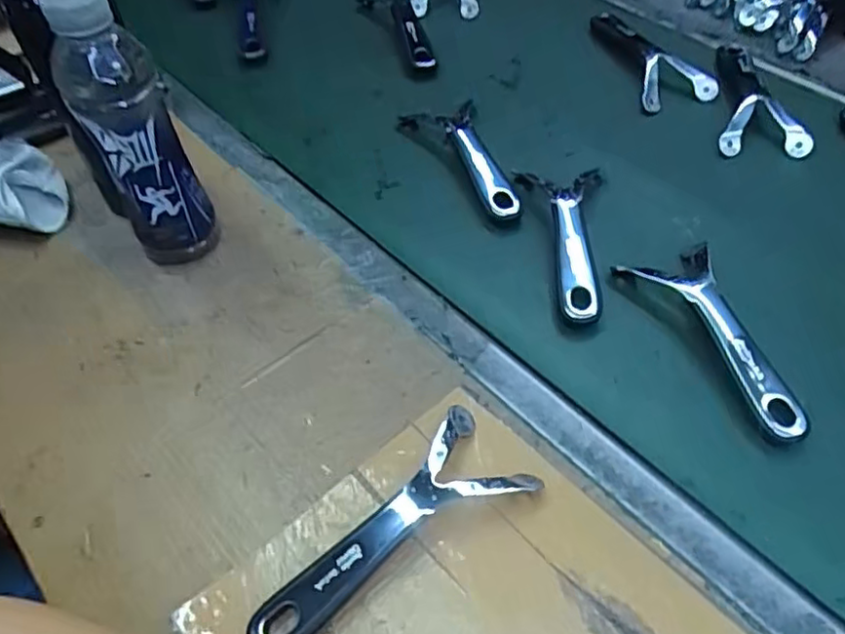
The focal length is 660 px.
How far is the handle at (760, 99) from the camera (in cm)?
69.7
